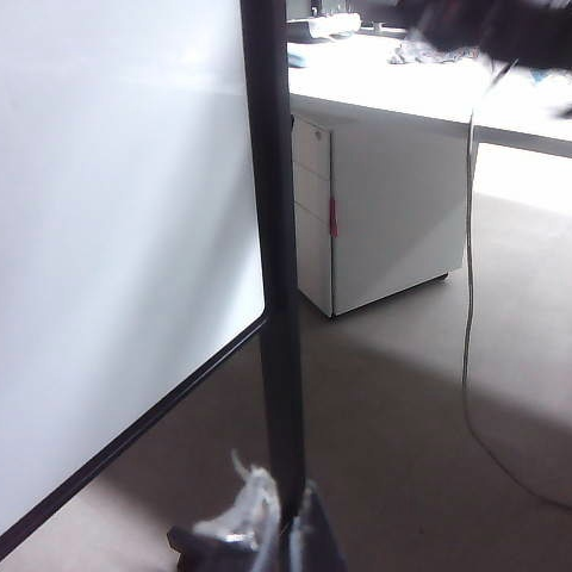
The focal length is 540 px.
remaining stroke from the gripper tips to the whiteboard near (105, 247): 24 centimeters
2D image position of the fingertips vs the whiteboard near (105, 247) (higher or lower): lower
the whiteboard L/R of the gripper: left
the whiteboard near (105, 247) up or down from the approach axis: down
